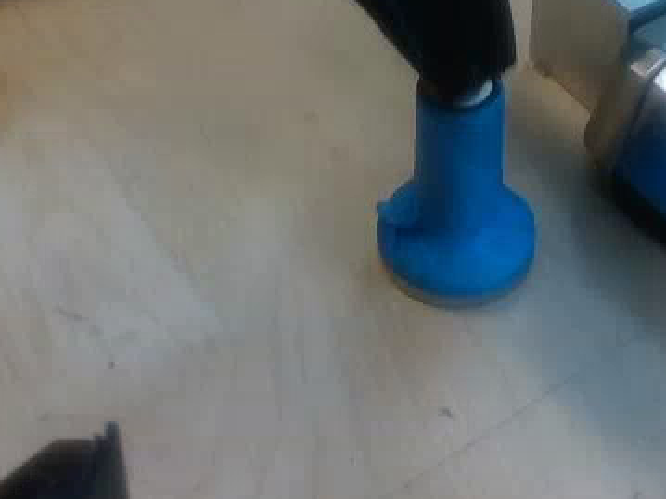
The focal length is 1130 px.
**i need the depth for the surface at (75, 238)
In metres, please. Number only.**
0.383

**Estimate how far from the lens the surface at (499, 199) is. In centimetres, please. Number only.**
34.7

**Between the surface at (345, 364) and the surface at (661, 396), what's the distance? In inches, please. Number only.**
3.7

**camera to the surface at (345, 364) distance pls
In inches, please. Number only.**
13.5

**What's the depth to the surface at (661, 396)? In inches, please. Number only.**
12.9

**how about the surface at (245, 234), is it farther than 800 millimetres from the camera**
No.

